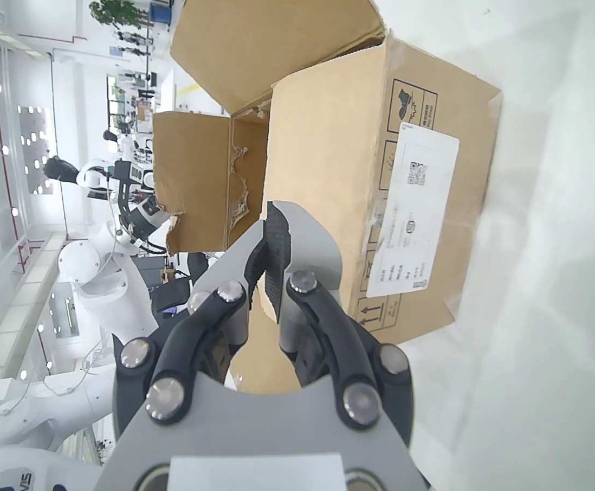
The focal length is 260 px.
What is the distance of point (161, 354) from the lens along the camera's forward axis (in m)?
0.066

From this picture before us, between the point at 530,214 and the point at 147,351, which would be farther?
the point at 530,214

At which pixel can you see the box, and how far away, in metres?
[367, 173], 0.169 metres

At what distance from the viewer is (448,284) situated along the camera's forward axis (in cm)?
26.4

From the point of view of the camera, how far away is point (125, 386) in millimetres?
61

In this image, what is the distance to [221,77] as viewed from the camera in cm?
28.8

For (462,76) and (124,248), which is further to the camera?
(124,248)

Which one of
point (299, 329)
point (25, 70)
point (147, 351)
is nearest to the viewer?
point (147, 351)

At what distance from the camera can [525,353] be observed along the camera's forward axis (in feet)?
0.798

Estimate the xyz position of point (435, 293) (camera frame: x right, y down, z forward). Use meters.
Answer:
(0.128, 0.045, 0.256)

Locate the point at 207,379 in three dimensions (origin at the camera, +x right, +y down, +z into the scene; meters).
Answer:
(-0.022, 0.033, 0.063)

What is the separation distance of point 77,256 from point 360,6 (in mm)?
513

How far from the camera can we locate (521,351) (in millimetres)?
246

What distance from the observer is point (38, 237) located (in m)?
5.343

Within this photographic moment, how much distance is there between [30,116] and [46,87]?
2.419ft

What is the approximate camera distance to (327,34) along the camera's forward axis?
0.168m

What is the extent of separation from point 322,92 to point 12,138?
7.814m

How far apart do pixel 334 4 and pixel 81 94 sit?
25.065ft
